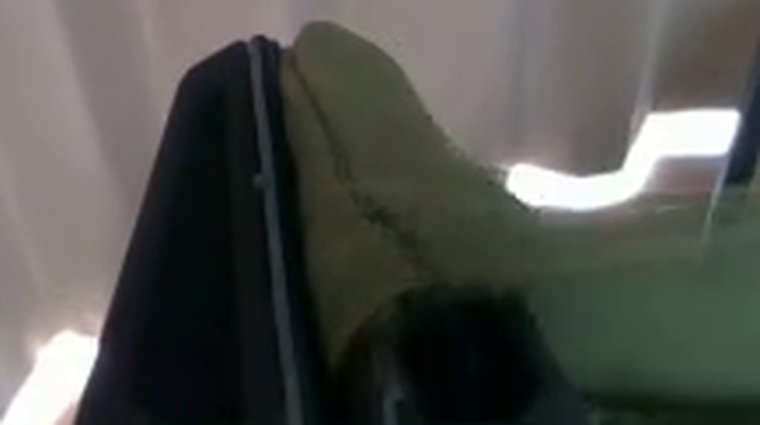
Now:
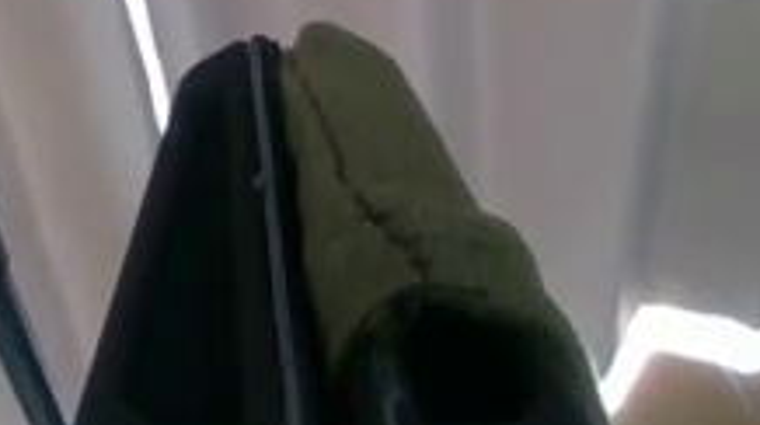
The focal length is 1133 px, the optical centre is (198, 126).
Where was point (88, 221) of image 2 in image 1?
out of view
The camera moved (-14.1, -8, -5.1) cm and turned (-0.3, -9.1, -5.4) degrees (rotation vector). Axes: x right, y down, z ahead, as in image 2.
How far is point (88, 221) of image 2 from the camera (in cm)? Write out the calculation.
Match in image 1: out of view, so can't triangulate
Depth by eye ~ 93.6 cm
